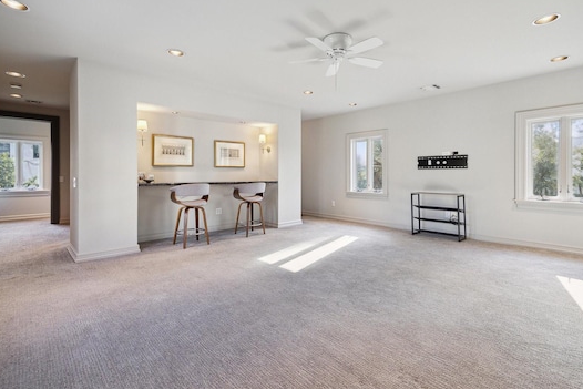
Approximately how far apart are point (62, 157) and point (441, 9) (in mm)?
7749

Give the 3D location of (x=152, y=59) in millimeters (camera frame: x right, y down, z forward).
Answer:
(-1729, -1690, 3856)

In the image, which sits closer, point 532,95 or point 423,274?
point 423,274

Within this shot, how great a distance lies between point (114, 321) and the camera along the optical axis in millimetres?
2359

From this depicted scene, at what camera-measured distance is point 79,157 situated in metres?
3.88

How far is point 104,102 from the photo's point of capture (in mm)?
4059

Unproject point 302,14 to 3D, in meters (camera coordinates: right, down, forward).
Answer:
(0.10, -1.63, 2.77)

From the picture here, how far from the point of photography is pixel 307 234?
565 cm

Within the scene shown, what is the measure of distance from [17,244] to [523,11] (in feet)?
23.4

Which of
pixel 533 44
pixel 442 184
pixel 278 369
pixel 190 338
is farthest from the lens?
pixel 442 184

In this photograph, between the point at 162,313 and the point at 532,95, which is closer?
the point at 162,313

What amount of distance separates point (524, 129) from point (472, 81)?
1.06 m

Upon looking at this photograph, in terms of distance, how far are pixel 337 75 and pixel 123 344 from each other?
411 centimetres

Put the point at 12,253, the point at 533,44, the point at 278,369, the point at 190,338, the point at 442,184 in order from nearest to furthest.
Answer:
the point at 278,369
the point at 190,338
the point at 533,44
the point at 12,253
the point at 442,184

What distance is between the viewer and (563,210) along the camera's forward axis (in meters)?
4.37

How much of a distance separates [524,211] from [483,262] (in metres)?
1.56

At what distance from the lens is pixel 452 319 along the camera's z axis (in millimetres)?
2356

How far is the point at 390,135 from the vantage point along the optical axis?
6.43m

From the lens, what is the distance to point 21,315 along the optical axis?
248 centimetres

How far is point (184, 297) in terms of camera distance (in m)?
2.81

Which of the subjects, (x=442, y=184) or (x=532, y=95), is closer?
(x=532, y=95)

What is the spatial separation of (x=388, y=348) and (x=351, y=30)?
2.82 metres

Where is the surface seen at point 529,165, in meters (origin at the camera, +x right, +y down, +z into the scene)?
(3.64, -0.45, 4.68)
